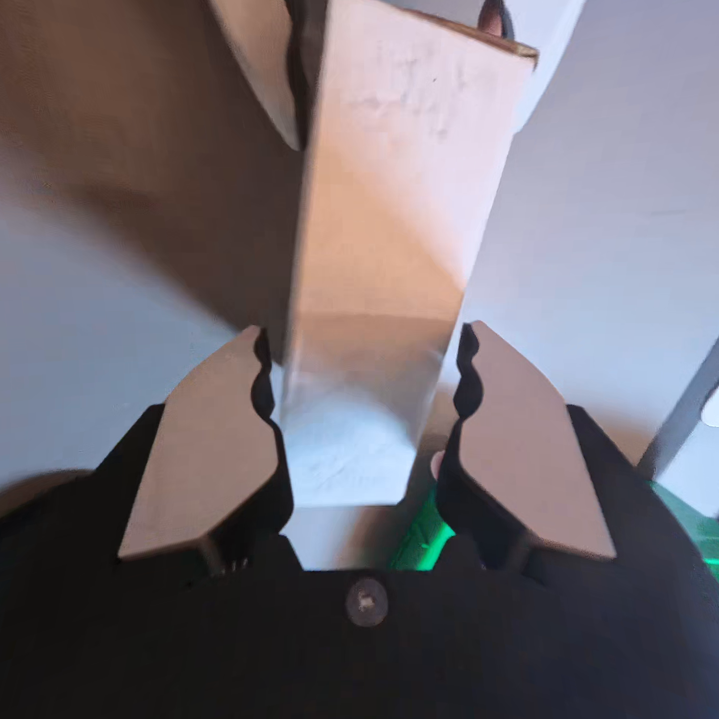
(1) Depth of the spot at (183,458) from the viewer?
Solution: About 0.076 meters.
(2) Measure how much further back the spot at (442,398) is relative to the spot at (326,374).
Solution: About 0.156 meters.
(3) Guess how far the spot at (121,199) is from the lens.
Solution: About 0.173 meters.
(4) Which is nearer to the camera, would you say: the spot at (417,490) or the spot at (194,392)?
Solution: The spot at (194,392).
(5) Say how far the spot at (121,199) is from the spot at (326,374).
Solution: About 0.144 meters.
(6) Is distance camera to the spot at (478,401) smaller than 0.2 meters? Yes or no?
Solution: Yes.
